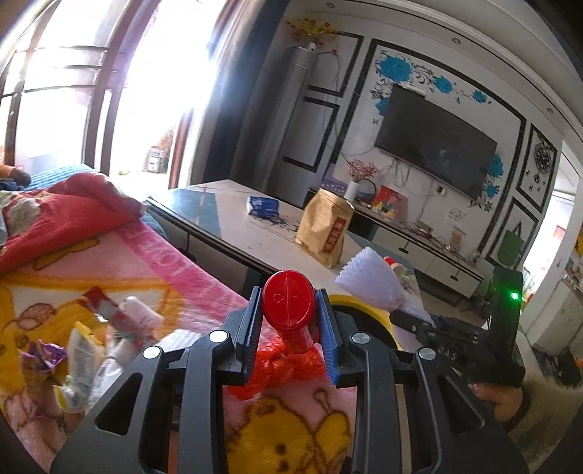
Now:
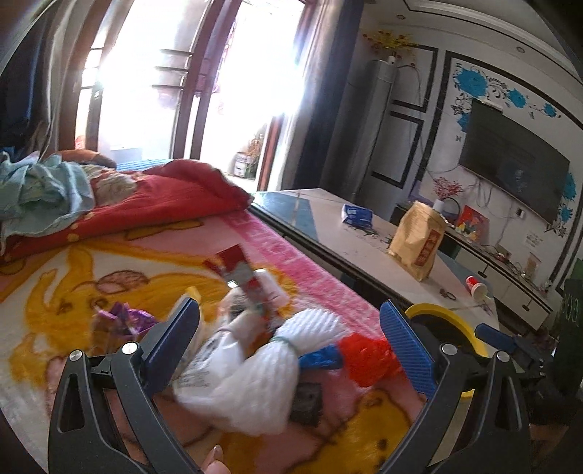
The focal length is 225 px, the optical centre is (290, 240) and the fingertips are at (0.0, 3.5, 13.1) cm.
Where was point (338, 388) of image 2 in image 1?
[227, 400]
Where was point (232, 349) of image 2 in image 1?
[116, 375]
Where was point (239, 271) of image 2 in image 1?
[103, 308]
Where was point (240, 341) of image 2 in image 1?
[123, 366]
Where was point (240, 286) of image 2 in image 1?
[109, 320]
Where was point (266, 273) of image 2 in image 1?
[137, 299]
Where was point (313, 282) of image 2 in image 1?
[199, 292]
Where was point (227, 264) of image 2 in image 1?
[93, 302]
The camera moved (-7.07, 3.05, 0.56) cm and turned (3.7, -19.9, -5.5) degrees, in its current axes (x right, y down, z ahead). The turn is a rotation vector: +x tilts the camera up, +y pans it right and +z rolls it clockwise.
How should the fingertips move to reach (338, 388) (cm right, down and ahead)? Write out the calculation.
Same point in image 1: (227, 400)
Lens distortion: too large to triangulate
Depth ≈ 19.9 cm
Right of the camera ≈ 5.2 cm
Down from the camera ≈ 16.0 cm
From the fingertips = (right, down, depth) - fingertips = (5.2, 16.0, 19.9) - (0.0, 3.5, 13.1) = (5.2, 12.5, 6.8) cm
Between the fingers? no
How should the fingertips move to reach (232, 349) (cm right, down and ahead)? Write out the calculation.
Same point in image 1: (116, 375)
Lens distortion: too large to triangulate
Depth ≈ 16.4 cm
Right of the camera ≈ -4.7 cm
Down from the camera ≈ 8.9 cm
From the fingertips = (right, down, depth) - fingertips = (-4.7, 8.9, 16.4) - (0.0, 3.5, 13.1) = (-4.7, 5.4, 3.3) cm
Between the fingers? no
